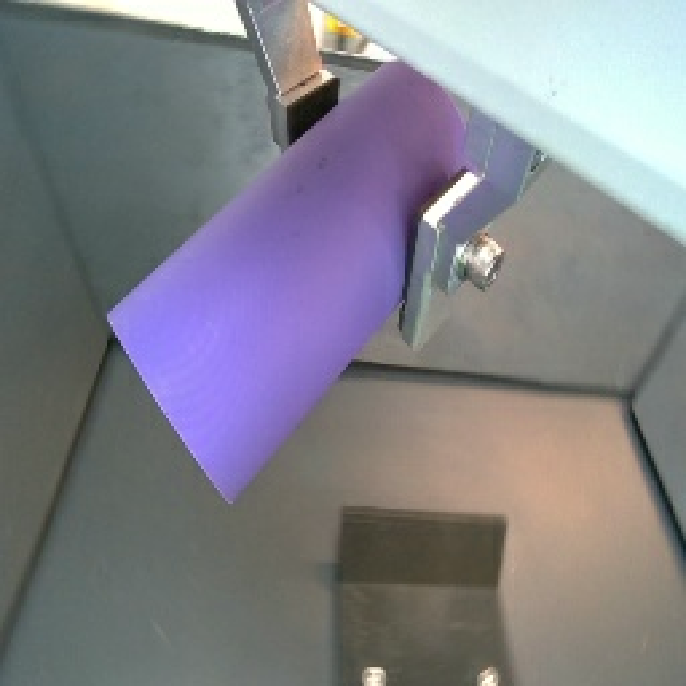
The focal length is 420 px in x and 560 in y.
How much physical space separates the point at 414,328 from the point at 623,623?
0.304m

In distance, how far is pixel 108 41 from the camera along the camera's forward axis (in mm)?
352

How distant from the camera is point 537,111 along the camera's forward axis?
0.210 ft

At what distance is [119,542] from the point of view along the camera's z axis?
29.2 cm

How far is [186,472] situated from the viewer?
0.324 metres

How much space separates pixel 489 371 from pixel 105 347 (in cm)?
35.0

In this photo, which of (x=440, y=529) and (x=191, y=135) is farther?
(x=191, y=135)

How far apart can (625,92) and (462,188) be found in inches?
2.29

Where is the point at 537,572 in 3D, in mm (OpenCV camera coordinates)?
(156, 131, 321)

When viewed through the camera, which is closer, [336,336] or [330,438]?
[336,336]

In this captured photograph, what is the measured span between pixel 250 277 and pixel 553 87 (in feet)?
0.248

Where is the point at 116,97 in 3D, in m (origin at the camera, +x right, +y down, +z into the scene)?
(-0.187, -0.159, 0.355)

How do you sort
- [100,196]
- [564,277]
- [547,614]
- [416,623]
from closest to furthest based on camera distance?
[416,623] → [547,614] → [100,196] → [564,277]

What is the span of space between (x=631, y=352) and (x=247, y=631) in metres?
0.406

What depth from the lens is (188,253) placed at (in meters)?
0.117

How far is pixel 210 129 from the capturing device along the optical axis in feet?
1.194

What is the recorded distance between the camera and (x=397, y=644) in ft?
0.911

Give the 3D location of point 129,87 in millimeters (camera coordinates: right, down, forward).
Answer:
(-175, -166, 356)

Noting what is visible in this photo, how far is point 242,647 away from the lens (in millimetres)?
271

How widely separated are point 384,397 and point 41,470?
27.0 centimetres

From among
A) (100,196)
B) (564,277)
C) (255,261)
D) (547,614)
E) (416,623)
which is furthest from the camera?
(564,277)

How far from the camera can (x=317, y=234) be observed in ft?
0.386

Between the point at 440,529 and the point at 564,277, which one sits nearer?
the point at 440,529
